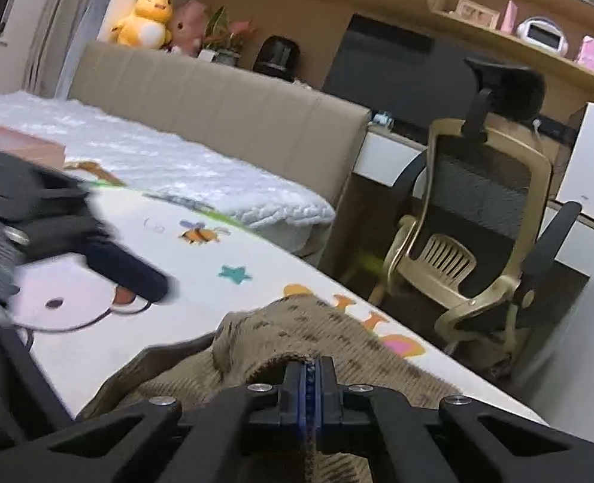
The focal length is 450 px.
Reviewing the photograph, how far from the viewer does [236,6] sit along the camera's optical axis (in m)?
2.093

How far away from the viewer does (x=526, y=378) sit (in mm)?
1467

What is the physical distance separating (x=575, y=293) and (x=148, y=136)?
1.588 metres

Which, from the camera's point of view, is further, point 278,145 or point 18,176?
point 278,145

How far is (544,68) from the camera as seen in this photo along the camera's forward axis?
63.52 inches

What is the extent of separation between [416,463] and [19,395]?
0.122 m

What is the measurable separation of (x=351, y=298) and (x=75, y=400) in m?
0.375

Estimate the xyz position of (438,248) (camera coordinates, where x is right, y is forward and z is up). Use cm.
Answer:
(41.2, 126.1, -1.8)

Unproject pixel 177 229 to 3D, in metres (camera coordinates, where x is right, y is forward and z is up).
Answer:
(-0.167, 0.609, 0.018)

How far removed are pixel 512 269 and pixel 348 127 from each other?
0.706 meters

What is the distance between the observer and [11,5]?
1968 mm

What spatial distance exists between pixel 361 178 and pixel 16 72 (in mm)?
2222

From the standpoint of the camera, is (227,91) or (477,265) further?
(227,91)

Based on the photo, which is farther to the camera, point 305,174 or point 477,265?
point 305,174

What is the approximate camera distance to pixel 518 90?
1.003 m

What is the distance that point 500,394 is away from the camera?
17.54 inches

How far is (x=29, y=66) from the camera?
226.8 cm

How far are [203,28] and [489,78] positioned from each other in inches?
62.61

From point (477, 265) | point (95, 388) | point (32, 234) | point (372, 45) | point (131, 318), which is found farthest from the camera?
point (372, 45)

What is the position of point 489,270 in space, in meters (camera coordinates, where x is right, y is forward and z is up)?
(0.519, 1.125, -0.075)

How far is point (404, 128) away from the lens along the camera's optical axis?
5.610 feet

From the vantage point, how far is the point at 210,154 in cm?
150.8

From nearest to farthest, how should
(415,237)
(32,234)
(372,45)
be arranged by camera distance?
(32,234), (415,237), (372,45)
